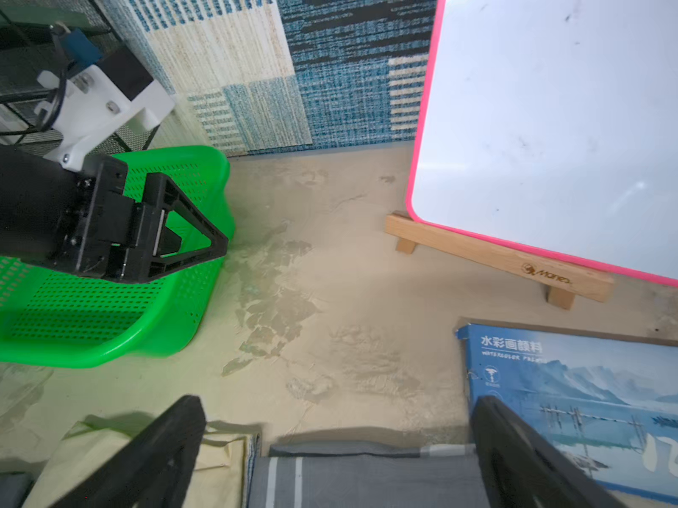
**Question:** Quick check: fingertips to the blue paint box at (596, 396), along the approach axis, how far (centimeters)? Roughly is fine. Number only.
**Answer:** 9

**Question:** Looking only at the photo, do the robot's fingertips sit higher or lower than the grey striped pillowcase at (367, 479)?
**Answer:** higher

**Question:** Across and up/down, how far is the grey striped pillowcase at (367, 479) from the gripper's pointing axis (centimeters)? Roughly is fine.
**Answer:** right by 2, down by 16

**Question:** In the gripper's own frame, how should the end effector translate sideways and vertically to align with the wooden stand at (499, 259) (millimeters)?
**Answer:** right by 145, down by 34

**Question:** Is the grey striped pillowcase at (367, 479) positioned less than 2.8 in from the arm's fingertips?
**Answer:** no

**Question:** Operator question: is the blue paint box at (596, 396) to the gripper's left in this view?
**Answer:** no

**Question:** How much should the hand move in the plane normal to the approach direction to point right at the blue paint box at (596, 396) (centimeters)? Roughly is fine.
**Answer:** right by 20, down by 10

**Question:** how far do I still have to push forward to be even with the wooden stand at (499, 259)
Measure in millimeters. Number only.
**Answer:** 168

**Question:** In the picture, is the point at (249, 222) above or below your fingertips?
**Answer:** above

